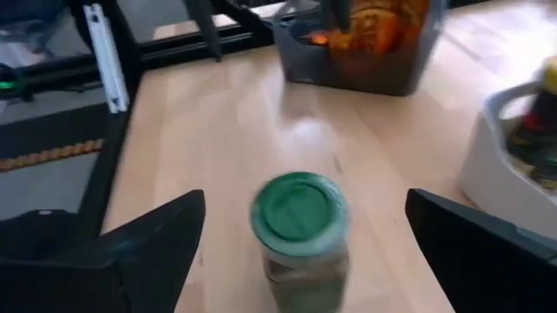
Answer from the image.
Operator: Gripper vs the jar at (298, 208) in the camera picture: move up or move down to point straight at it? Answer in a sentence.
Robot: To face the jar at (298, 208) head-on, the arm should shift in its camera frame down.
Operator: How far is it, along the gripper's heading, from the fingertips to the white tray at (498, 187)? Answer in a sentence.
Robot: The fingertips would draw even with the white tray after a forward move of 3.3 in.
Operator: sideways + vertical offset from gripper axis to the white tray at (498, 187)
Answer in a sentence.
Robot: The in-plane displacement from the gripper axis to the white tray at (498, 187) amounts to 5.8 in to the right and 1.4 in down.
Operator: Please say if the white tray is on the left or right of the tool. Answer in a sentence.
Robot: To line up with the white tray, the gripper must shift right.
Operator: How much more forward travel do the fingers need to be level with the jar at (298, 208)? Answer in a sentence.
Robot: The gripper's remaining advance to be level with the jar at (298, 208) is 0.7 in.
